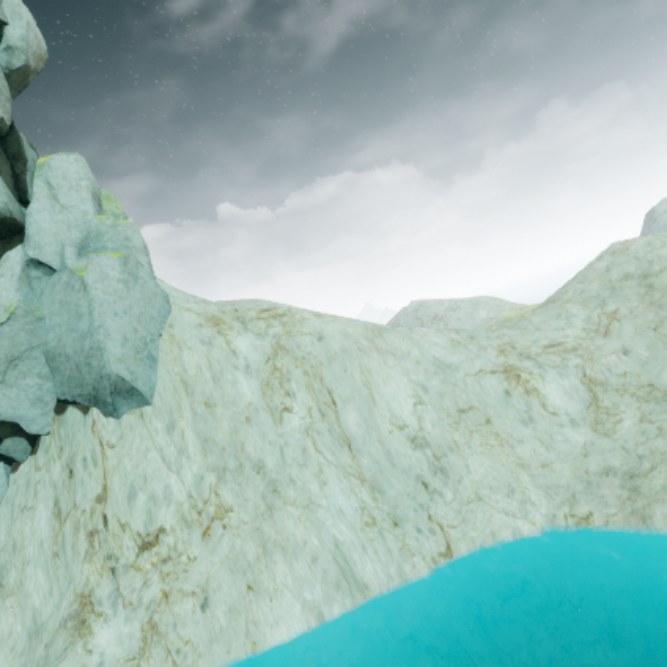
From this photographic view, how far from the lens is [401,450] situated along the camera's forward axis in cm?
1975

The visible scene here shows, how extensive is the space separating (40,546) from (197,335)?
371 inches

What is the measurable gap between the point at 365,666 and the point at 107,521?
946 centimetres

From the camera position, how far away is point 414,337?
2314 centimetres

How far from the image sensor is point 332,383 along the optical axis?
803 inches

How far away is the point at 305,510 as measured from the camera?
17.5m

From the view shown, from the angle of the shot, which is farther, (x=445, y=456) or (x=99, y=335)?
(x=445, y=456)

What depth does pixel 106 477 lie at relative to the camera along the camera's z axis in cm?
1840

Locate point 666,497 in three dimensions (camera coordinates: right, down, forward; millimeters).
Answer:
(9242, 4473, 15975)

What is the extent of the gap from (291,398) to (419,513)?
589cm

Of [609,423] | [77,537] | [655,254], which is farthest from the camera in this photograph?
[655,254]

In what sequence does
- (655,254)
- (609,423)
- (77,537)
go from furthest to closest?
(655,254), (609,423), (77,537)

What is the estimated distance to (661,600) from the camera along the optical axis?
15073 mm

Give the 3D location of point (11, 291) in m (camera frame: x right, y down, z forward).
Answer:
(-12.52, -1.61, 18.31)

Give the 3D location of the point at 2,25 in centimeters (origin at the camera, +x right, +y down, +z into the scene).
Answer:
(-1286, -1190, 1699)

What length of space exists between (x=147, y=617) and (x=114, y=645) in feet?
3.66

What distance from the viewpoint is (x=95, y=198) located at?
21.3 m

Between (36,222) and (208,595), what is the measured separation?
49.6ft

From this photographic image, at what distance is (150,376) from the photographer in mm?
19534

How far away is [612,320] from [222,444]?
54.0ft

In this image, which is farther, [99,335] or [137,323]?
[137,323]

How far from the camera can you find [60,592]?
1765 cm

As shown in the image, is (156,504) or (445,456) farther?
(445,456)
